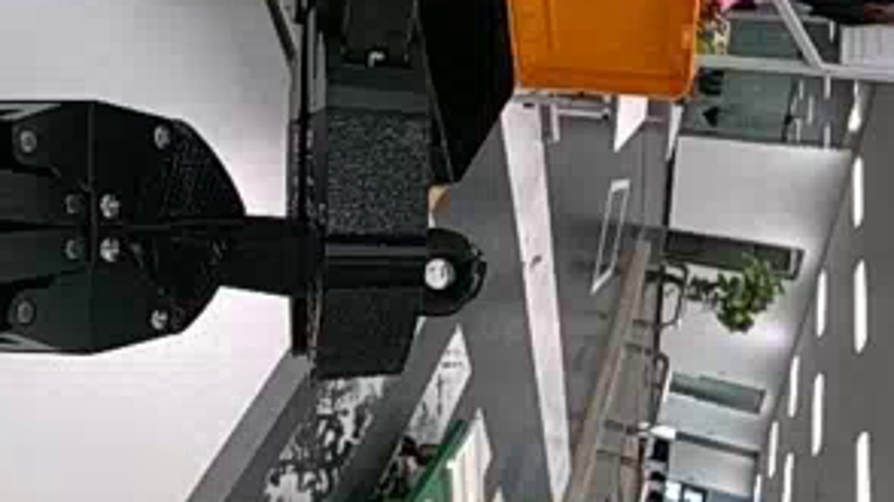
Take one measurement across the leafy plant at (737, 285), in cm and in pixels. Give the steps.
Actual span ≈ 84.3 cm
Endpoints: (715, 311), (759, 260)
Span in pixels = √((759 - 715)² + (311 - 260)²) = 67 px
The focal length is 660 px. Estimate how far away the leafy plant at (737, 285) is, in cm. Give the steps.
Depth = focal length × actual span / span in pixels = 660 × 84.3 / 67 = 830.4 cm
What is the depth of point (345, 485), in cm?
239.2
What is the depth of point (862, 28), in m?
1.19
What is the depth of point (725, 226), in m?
10.51
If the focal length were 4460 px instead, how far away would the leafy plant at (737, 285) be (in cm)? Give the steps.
Depth = focal length × actual span / span in pixels = 4460 × 84.3 / 67 = 5611.6 cm
